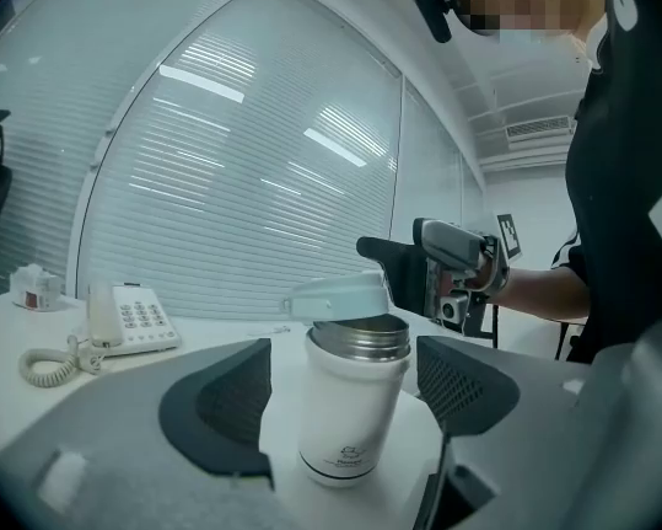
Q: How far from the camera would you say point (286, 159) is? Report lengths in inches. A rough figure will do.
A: 22 in
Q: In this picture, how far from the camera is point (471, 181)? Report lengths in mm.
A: 1819 mm
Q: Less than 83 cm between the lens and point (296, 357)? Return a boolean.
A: true
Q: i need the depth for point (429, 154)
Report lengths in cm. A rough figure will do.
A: 113 cm
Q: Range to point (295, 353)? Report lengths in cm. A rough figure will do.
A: 40 cm
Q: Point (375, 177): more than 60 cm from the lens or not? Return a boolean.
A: true
